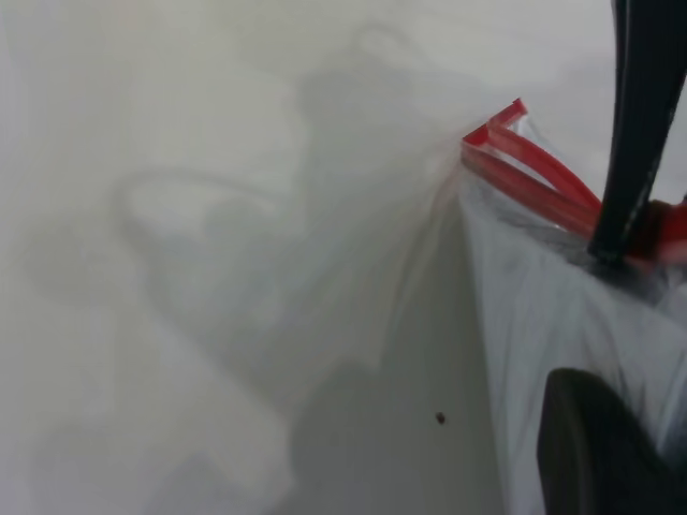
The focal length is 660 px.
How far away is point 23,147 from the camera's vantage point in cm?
25.8

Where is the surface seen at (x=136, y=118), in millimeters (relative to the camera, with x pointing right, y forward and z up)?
(-93, 287, 64)

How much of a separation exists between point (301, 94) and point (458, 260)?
0.383 feet

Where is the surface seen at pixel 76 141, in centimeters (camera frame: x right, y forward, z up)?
(-11.1, 26.9, 5.0)

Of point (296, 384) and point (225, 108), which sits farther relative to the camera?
point (225, 108)

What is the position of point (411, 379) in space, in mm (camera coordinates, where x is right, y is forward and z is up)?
(24, 265, -46)

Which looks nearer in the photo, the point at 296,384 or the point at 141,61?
the point at 296,384

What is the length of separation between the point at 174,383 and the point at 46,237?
7.2cm

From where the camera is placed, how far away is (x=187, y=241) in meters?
0.261

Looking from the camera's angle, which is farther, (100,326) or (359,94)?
(359,94)

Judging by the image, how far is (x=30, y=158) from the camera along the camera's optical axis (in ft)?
0.842

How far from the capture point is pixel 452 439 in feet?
0.838

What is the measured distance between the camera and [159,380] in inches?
8.97

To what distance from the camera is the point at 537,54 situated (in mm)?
446

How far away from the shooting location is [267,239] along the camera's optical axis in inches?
10.87

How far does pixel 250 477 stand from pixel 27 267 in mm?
107

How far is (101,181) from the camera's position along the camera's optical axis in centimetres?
26.2

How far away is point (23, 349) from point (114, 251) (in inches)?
1.89

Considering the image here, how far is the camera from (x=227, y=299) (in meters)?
0.253

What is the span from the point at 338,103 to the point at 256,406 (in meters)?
0.175

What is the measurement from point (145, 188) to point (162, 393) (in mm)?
88
